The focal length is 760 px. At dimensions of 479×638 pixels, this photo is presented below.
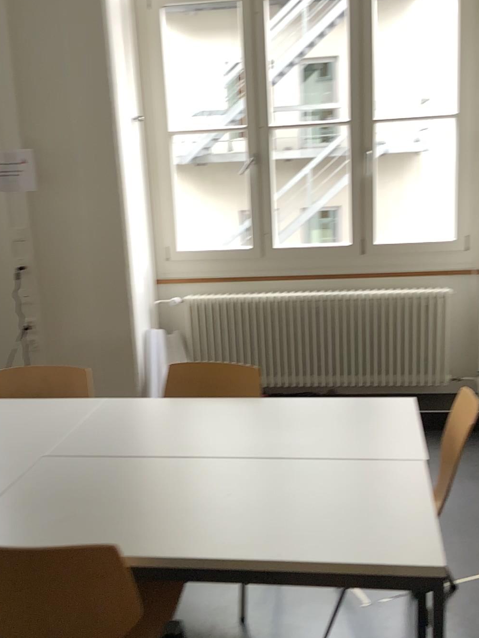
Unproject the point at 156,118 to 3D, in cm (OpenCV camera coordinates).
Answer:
(-51, -123, 473)

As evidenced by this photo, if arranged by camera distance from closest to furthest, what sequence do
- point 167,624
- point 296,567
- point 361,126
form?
1. point 296,567
2. point 167,624
3. point 361,126

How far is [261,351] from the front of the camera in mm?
4802

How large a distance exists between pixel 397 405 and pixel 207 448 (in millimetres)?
707

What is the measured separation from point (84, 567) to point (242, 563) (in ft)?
1.17

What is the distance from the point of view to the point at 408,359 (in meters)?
4.68

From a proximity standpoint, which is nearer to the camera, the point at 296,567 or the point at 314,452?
the point at 296,567

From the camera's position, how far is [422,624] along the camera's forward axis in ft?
4.91

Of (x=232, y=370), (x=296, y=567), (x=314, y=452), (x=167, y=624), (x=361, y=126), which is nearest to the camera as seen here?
(x=296, y=567)

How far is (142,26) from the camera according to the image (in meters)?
4.55

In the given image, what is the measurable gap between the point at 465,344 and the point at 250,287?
1395 mm

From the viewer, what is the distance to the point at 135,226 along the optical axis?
4495mm

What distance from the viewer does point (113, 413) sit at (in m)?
2.79

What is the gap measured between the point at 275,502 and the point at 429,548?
0.43 meters

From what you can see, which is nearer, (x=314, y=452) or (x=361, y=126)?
(x=314, y=452)

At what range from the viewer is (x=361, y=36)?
4475mm

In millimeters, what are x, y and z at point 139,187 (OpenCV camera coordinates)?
(-598, -786, 4561)

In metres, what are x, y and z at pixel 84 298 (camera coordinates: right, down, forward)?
(-0.90, -0.12, 4.46)

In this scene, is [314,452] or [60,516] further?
[314,452]

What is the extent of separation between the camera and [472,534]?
3.21 metres

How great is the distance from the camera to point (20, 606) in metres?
1.83

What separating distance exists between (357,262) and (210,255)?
0.93 meters

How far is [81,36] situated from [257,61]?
105cm
